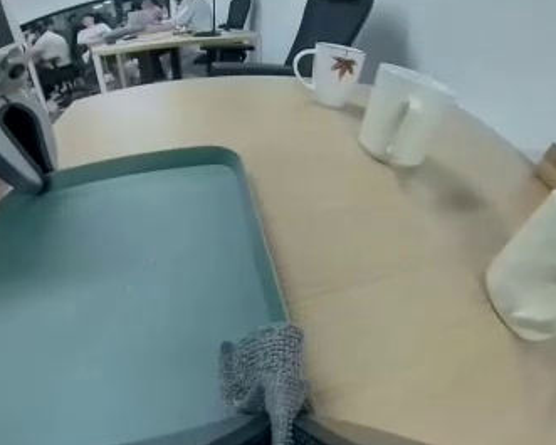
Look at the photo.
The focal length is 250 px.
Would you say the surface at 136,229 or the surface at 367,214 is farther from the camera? The surface at 367,214 is further.
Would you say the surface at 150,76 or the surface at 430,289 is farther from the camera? The surface at 150,76 is further.
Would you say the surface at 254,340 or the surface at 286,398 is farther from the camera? The surface at 254,340 is further.
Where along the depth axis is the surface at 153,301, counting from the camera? 13.7 centimetres from the camera.
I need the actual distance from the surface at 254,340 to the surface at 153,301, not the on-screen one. Best guess: 7.0 centimetres.
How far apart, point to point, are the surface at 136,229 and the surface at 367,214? roughly 18.7 centimetres
